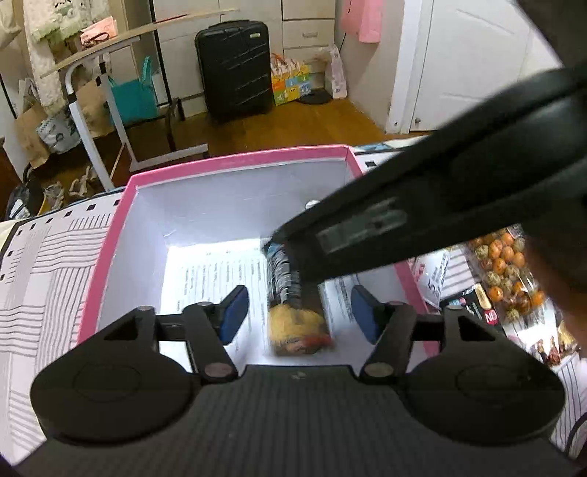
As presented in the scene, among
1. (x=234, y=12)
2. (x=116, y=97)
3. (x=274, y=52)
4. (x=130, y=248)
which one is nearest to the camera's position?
(x=130, y=248)

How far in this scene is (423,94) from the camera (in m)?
1.122

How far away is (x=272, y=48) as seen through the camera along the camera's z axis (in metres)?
1.332

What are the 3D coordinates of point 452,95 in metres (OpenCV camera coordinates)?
(0.812, -0.689, 1.128)

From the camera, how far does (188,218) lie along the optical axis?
27.3cm

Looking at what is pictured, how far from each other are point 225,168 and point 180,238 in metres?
0.112

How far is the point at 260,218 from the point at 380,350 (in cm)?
22.8

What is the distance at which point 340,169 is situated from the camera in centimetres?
24.1

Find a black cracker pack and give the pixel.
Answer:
(294,319)

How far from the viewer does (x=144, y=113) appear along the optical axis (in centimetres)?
110.5

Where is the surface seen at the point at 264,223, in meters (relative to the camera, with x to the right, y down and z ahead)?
(-0.032, -0.006, 0.291)

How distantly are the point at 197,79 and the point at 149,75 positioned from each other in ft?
0.990

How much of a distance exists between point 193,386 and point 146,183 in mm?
227

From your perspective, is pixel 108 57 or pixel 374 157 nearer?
pixel 374 157

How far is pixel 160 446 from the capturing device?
36 millimetres

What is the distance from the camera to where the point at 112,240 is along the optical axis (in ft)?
0.641

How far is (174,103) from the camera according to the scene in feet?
4.025

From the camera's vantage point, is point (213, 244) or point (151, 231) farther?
point (213, 244)

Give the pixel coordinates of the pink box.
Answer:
(235,158)
